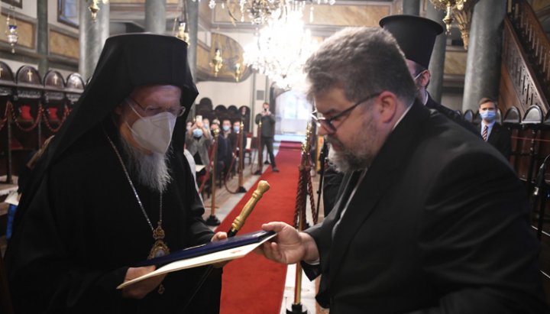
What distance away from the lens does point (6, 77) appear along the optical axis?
24.2ft

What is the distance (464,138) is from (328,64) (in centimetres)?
46

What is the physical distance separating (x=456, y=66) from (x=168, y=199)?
56.9ft

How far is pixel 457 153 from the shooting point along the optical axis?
1.08 m

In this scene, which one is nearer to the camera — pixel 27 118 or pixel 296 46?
pixel 27 118

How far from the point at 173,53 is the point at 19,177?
3339mm

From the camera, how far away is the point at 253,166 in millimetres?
14523

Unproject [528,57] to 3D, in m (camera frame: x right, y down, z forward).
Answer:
(5.33, -2.09, 8.41)

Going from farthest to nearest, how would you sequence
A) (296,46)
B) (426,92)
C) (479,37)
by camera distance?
(296,46) > (479,37) > (426,92)

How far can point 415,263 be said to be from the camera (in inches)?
44.2

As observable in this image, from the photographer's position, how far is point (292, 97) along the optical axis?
2834 centimetres

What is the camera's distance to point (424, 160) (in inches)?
46.2

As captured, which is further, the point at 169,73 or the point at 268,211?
the point at 268,211

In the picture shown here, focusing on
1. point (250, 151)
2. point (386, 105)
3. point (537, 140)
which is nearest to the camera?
point (386, 105)

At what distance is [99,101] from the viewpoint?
1.81 m

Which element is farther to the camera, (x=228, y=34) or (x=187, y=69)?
(x=228, y=34)

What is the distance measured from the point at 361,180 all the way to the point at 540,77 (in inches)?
338

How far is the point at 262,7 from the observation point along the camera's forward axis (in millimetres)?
7668

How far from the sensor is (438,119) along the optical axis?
1.30m

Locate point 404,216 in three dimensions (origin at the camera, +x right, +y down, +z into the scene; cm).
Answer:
(38, 17, 116)

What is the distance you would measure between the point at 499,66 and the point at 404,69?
7.43 meters

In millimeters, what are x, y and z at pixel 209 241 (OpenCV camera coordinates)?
(-352, 452, 2150)

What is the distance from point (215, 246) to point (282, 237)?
12.8 inches
